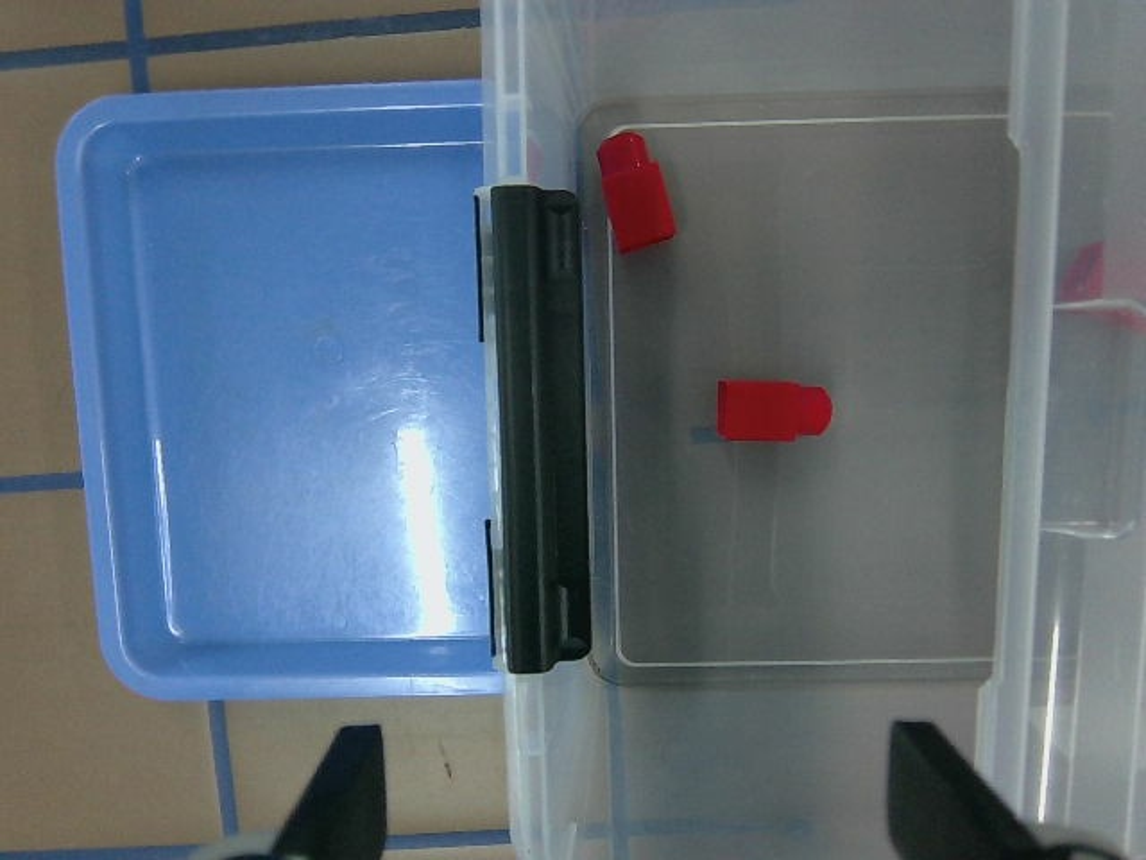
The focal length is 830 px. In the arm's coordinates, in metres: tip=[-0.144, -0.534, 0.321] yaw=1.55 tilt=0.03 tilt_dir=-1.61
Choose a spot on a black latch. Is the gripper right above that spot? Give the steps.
Black latch: pixel (534, 223)
Where the gripper would land: (616, 475)
Error right in the image ≈ -0.031 m
Error up in the image ≈ 0.118 m
Image right, in the arm's axes = (cos(yaw), sin(yaw)) = (cos(1.55), sin(1.55)) = (0.021, 1.000)
Image up, in the arm's axes = (-sin(yaw), cos(yaw)) = (-1.000, 0.021)
Move = error right · image right + error up · image up = -0.031 · (0.021, 1.000) + 0.118 · (-1.000, 0.021) = (-0.119, -0.029) m
Goal = tip + move = (-0.144, -0.534) + (-0.119, -0.029) = (-0.263, -0.563) m
Length of the move = √((-0.119)² + (-0.029)²) = 0.122 m
Lined up (within 0.02 m)? 0.122 ≥ 0.02, so no
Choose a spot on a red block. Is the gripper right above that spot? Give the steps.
Red block: pixel (758, 411)
Where the gripper would land: (616, 475)
Error right in the image ≈ 0.075 m
Error up in the image ≈ 0.039 m
Image right, in the arm's axes = (cos(yaw), sin(yaw)) = (cos(1.55), sin(1.55)) = (0.021, 1.000)
Image up, in the arm's axes = (-sin(yaw), cos(yaw)) = (-1.000, 0.021)
Move = error right · image right + error up · image up = 0.075 · (0.021, 1.000) + 0.039 · (-1.000, 0.021) = (-0.037, 0.076) m
Goal = tip + move = (-0.144, -0.534) + (-0.037, 0.076) = (-0.181, -0.458) m
Length of the move = √((-0.037)² + 0.076²) = 0.085 m
Lined up (within 0.02 m)? 0.085 ≥ 0.02, so no
